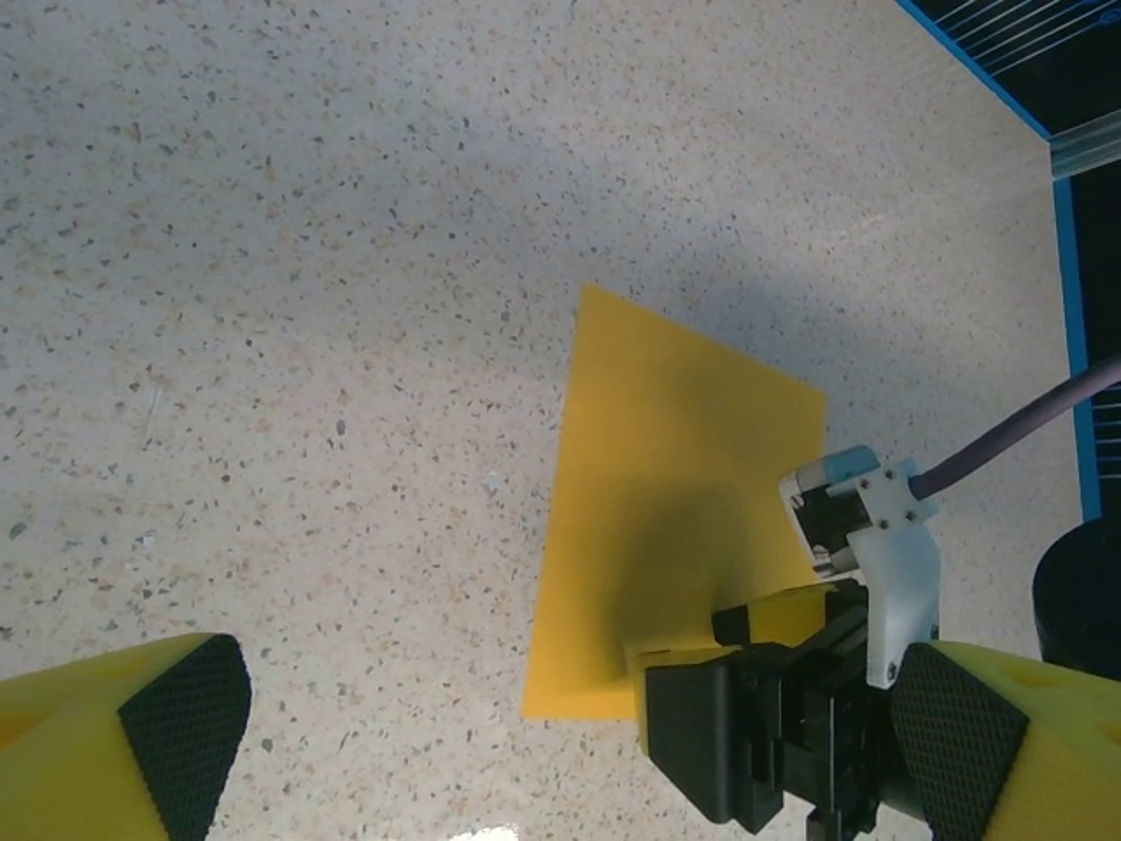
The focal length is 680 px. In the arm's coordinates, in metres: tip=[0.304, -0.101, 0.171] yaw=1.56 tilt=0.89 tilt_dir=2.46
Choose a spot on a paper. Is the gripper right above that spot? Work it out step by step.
Paper: pixel (683, 433)
Spot straight below the gripper: (270, 594)
Offset right in the picture ≈ 0.190 m
Offset up in the picture ≈ 0.071 m
Picture right, in the arm's axes = (cos(yaw), sin(yaw)) = (cos(1.56), sin(1.56)) = (0.011, 1.000)
Picture up, in the arm's axes = (-sin(yaw), cos(yaw)) = (-1.000, 0.011)
Move = offset right × picture right + offset up × picture up = 0.190 × (0.011, 1.000) + 0.071 × (-1.000, 0.011) = (-0.069, 0.191) m
New position = tip + move = (0.304, -0.101) + (-0.069, 0.191) = (0.235, 0.090) m
Distance to move = √((-0.069)² + 0.191²) = 0.203 m
Lined up (within 0.02 m)? 0.203 ≥ 0.02, so no
